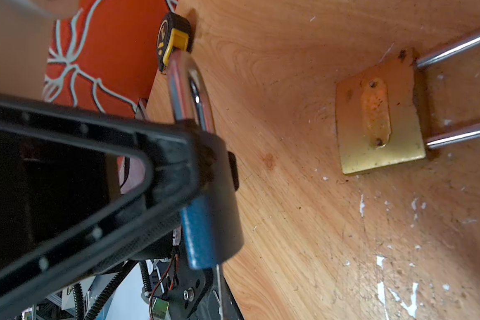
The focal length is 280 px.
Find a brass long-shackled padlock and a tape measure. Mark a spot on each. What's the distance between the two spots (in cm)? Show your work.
Brass long-shackled padlock: at (378, 118), depth ≈ 15.2 cm
Tape measure: at (174, 37), depth ≈ 37.4 cm
Offset in the image plane ≈ 21.8 cm
Depth offset = 37.4 - 15.2 = 22.2 cm
Distance = sqrt(offset in the image plane^2 + depth offset^2) = sqrt(21.8^2 + 22.2^2) = 31.1 cm
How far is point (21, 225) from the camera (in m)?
0.083
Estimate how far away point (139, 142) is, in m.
0.072
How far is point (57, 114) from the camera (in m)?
0.072
